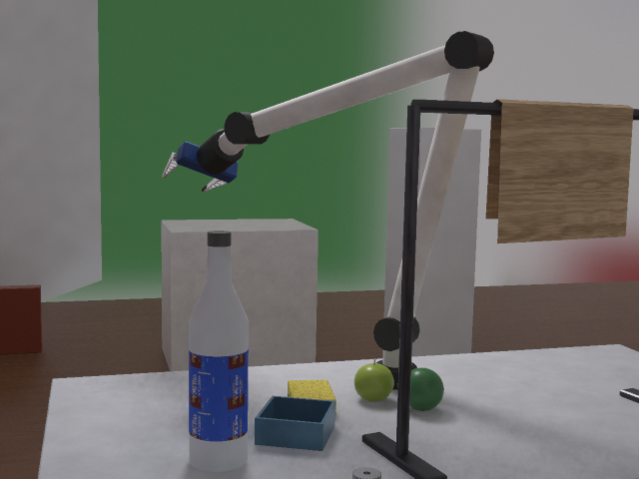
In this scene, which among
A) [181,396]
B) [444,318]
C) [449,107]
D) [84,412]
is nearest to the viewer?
[449,107]

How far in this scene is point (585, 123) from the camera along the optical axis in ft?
3.658

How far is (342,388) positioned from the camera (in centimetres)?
135.8

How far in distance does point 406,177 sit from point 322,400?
0.374 meters

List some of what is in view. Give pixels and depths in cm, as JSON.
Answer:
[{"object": "bottle", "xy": [218, 367], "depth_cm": 99.7}, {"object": "ball", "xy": [425, 389], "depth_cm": 122.4}]

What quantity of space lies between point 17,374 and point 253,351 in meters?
1.104

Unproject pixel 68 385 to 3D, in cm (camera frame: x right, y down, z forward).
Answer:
(-42.0, 24.5, 134.4)

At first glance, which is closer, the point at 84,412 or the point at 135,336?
the point at 84,412

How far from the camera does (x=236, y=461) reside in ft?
3.360

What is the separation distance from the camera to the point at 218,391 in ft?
3.286

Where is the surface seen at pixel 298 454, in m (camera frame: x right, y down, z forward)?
(-0.029, 0.288, 1.075)

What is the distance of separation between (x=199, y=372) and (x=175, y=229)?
2.847m

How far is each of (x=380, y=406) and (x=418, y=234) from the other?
28.4 centimetres

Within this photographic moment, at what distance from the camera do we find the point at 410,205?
1006mm

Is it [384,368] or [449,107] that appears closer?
[449,107]

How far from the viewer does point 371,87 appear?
1304mm

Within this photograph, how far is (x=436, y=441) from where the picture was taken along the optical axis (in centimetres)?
113.1

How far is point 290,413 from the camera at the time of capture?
1.190 meters
